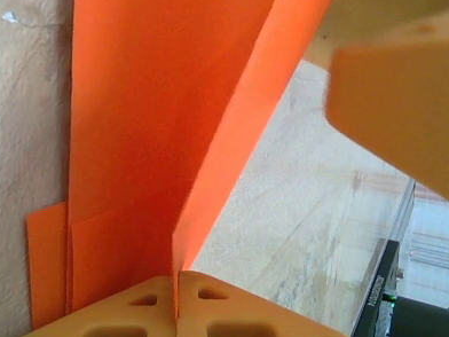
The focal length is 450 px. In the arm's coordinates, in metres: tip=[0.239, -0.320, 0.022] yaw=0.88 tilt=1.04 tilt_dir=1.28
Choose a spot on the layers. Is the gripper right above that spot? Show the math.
Layers: pixel (142, 30)
Spot straight below the gripper: (142, 283)
Error right in the picture ≈ -0.006 m
Error up in the picture ≈ 0.053 m
Picture right, in the arm's axes = (cos(yaw), sin(yaw)) = (cos(0.88), sin(0.88)) = (0.637, 0.771)
Picture up, in the arm's axes = (-sin(yaw), cos(yaw)) = (-0.771, 0.637)
Move = error right × picture right + error up × picture up = -0.006 × (0.637, 0.771) + 0.053 × (-0.771, 0.637) = (-0.045, 0.029) m
Target = tip + move = (0.239, -0.320) + (-0.045, 0.029) = (0.194, -0.291) m
Length of the move = √((-0.045)² + 0.029²) = 0.054 m
Lined up (within 0.02 m)? 0.054 ≥ 0.02, so no
